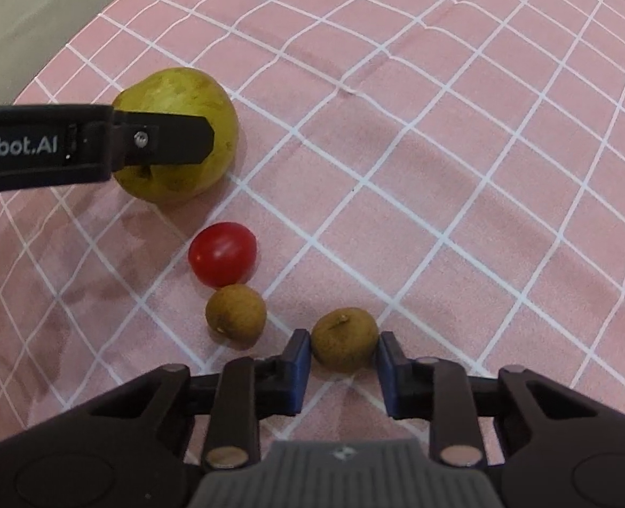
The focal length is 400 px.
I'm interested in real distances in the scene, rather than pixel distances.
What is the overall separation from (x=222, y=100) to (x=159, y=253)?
81mm

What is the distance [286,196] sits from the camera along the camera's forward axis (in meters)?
0.191

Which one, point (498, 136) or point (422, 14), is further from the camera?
point (422, 14)

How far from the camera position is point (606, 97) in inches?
7.37

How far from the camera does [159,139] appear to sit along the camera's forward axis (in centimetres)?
13.0

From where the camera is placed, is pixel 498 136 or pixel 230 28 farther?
pixel 230 28

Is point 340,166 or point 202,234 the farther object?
point 340,166

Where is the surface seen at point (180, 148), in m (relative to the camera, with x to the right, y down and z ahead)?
(-0.049, -0.039, 0.139)

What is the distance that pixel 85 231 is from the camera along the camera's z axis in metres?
0.201

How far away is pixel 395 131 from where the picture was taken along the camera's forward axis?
194 millimetres

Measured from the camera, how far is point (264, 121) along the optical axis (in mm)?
205

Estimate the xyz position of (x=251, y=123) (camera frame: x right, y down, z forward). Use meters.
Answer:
(-0.033, -0.070, 0.206)

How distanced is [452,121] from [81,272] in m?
0.215

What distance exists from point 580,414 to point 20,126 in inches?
5.51

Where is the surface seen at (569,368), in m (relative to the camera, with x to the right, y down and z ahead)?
(0.117, 0.054, 0.151)

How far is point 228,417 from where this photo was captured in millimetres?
72

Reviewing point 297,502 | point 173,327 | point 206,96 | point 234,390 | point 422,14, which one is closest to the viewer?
point 297,502

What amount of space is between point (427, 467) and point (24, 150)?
10.8cm

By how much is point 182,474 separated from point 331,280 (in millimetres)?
131

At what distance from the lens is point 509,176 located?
18.1 centimetres

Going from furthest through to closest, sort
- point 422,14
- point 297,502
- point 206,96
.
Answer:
point 422,14 > point 206,96 > point 297,502

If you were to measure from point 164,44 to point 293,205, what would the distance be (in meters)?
0.162

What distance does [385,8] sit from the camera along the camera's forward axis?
222mm
